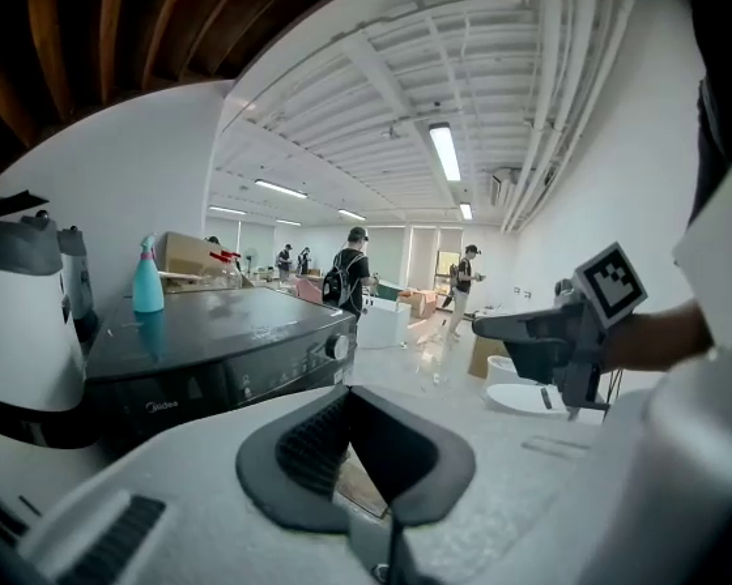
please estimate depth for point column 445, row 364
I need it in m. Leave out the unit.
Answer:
2.609
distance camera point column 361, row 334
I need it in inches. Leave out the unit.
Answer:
126.2
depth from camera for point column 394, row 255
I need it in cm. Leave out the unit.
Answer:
515.1
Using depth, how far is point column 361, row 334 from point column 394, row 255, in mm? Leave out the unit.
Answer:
2697
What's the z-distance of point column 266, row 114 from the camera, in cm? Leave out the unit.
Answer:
160.5
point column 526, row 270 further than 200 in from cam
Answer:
No
